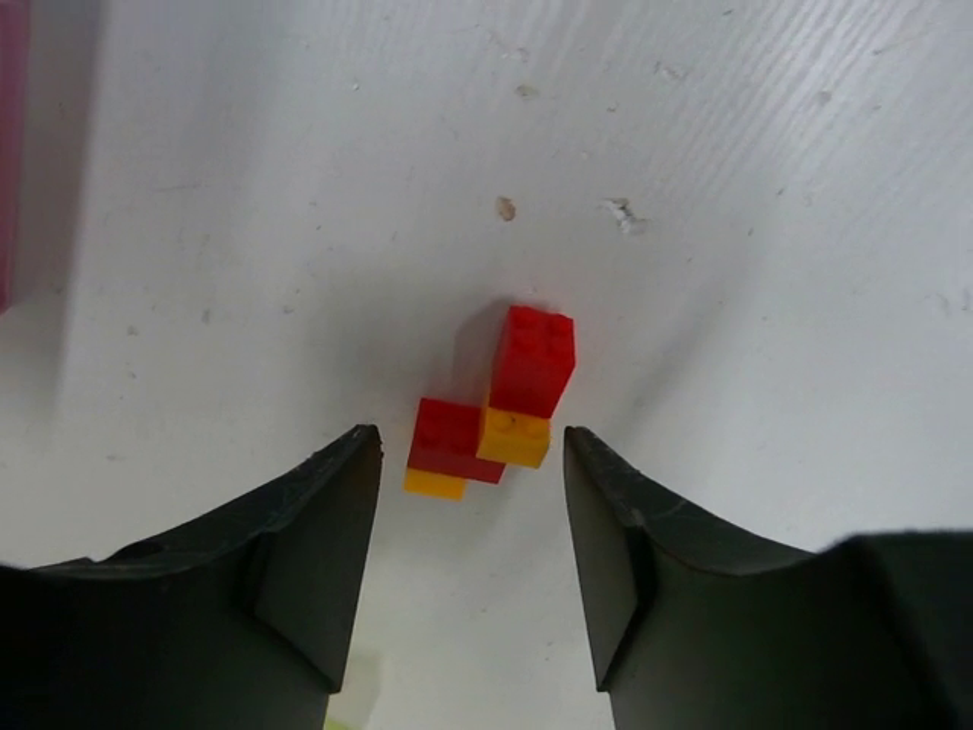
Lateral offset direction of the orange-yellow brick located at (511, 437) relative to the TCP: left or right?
Right

